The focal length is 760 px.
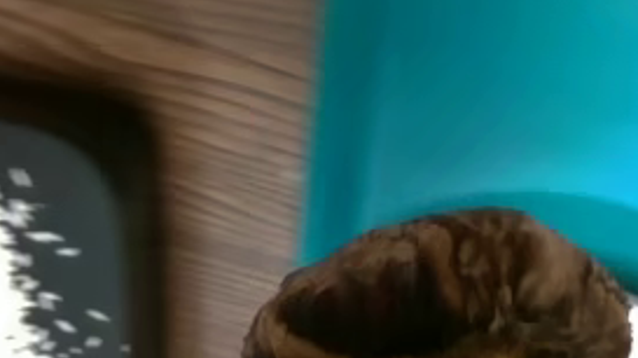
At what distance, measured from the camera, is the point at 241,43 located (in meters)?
0.23

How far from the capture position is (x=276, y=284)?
0.27m

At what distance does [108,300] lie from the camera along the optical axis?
0.29 meters

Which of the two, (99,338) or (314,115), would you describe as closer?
(314,115)

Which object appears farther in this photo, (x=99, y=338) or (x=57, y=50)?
(x=99, y=338)

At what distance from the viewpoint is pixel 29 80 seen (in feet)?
0.85

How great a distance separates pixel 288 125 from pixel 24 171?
97 mm

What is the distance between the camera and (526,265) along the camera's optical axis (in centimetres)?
8.1

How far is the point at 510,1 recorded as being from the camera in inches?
8.12

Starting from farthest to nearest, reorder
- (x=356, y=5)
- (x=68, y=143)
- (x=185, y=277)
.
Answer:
(x=185, y=277), (x=68, y=143), (x=356, y=5)

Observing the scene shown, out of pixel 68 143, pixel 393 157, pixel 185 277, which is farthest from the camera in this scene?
pixel 185 277

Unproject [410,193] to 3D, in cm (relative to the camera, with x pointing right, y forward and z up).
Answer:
(3.0, 24.1, -0.4)

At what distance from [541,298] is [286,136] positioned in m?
0.17

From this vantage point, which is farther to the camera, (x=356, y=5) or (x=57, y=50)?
(x=57, y=50)

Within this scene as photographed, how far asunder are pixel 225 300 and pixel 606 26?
0.16 m

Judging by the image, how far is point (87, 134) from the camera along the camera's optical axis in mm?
258

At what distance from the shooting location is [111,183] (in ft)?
0.82

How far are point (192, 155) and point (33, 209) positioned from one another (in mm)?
64

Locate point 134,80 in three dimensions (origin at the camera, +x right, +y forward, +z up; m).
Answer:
(-0.058, 0.249, 0.031)

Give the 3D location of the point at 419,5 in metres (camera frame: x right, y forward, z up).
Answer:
(0.029, 0.213, 0.049)

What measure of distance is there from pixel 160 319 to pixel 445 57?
0.15 metres

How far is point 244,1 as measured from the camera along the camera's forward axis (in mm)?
228

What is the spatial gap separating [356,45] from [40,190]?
0.13 meters
